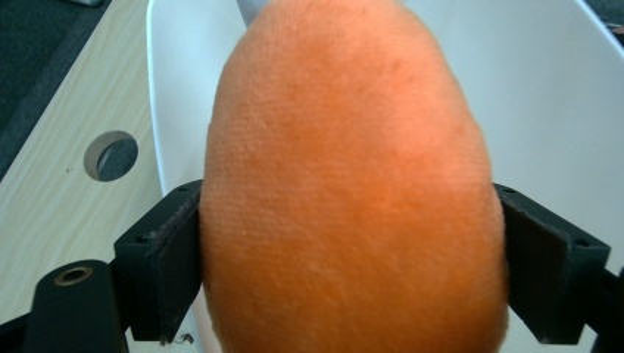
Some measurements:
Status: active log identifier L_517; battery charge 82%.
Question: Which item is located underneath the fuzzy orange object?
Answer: A white container is underneath the fuzzy orange object.

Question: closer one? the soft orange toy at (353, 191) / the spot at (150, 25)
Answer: the soft orange toy at (353, 191)

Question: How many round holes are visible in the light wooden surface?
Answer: One round hole

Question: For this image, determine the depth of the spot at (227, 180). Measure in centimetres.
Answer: 7.0 cm

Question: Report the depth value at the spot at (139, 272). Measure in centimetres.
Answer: 6.4 cm

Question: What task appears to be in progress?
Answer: Grasping a soft orange object

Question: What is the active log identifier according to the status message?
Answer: The active log identifier is L_517.

